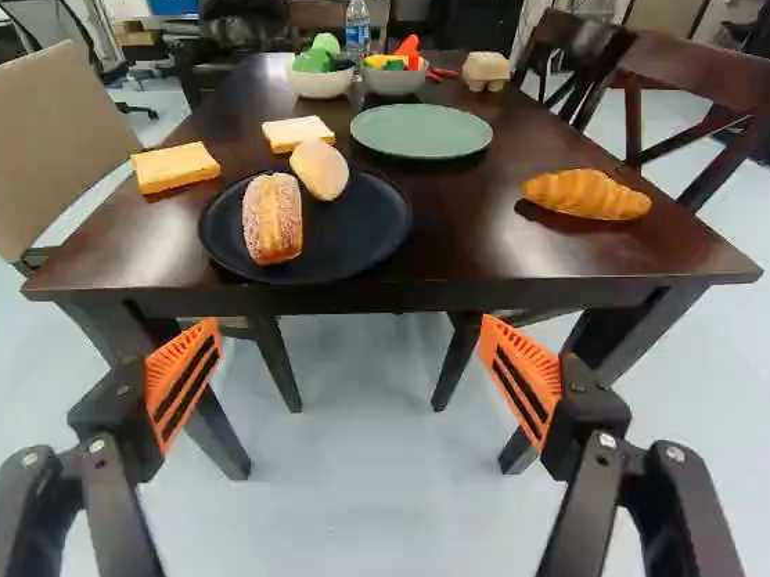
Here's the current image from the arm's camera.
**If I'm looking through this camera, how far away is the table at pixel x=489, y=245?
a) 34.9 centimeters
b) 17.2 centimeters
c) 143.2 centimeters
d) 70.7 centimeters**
a

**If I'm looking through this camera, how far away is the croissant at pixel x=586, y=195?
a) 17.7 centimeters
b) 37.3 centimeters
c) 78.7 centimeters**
b

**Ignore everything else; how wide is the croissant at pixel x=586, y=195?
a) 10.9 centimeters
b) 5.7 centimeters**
b

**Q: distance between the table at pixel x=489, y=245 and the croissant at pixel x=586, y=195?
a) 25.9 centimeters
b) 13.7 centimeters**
b

